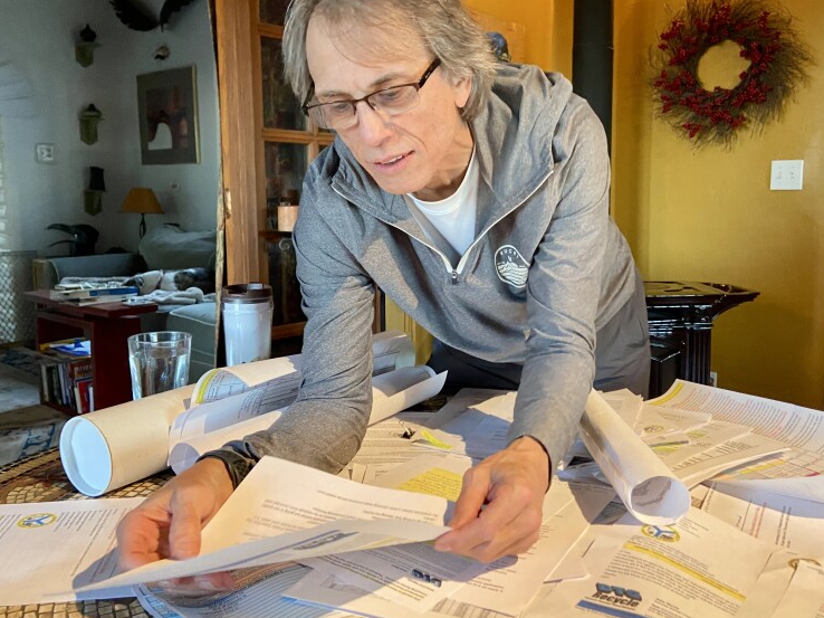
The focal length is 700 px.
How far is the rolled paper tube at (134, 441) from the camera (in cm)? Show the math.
Edge pixels: (59, 439), (189, 403)
Physical size ≈ 14.4 cm
Apparent size = sqrt((189 - 59)^2 + (439 - 403)^2) = 135 px
Depth = focal length * physical size / apparent size = 700 * 14.4 / 135 = 74.7 cm
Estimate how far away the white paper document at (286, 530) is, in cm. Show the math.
Edge pixels: (81, 591), (444, 530)
Physical size ≈ 32.2 cm
Apparent size = sqrt((444 - 81)^2 + (591 - 530)^2) = 368 px
Depth = focal length * physical size / apparent size = 700 * 32.2 / 368 = 61.3 cm
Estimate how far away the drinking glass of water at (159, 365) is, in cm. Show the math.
Edge pixels: (158, 331), (158, 393)
Physical size ≈ 8.5 cm
Apparent size = 393 - 331 = 62 px
Depth = focal length * physical size / apparent size = 700 * 8.5 / 62 = 96.0 cm
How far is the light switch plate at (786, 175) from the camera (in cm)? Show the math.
Edge pixels: (769, 175), (803, 175)
Physical size ≈ 13.0 cm
Apparent size = 803 - 769 = 34 px
Depth = focal length * physical size / apparent size = 700 * 13.0 / 34 = 267.6 cm
